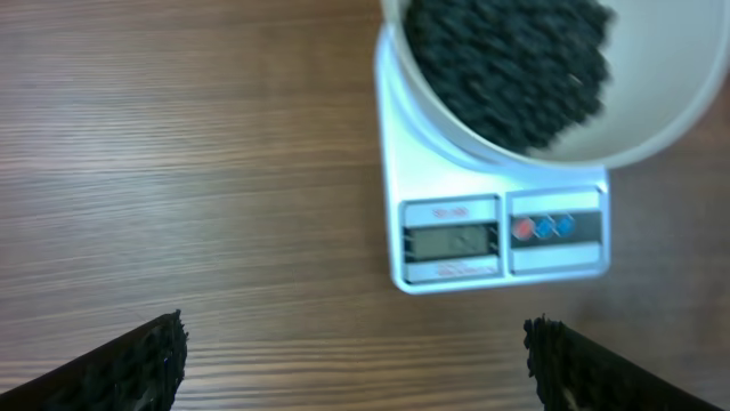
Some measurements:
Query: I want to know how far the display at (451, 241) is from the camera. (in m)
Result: 0.246 m
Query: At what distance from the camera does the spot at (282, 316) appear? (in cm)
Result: 25.3 cm
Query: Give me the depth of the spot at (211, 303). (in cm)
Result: 25.0 cm
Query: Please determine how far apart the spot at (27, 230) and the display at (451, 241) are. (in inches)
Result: 11.1 in
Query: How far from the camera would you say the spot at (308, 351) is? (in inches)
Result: 10.0 in
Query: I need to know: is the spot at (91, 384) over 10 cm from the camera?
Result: nope
